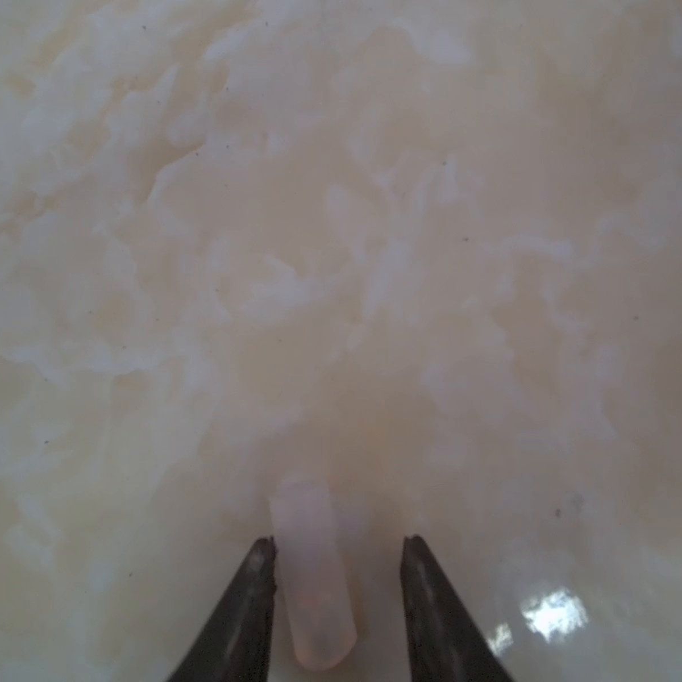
> To get the tool pointing straight at the pen cap at 312,584, which way do I go and by how much in m?
left: 0.005, down: 0.010
> I want to know how far the pen cap at 312,584 is from the camera. Give it in m.
0.100
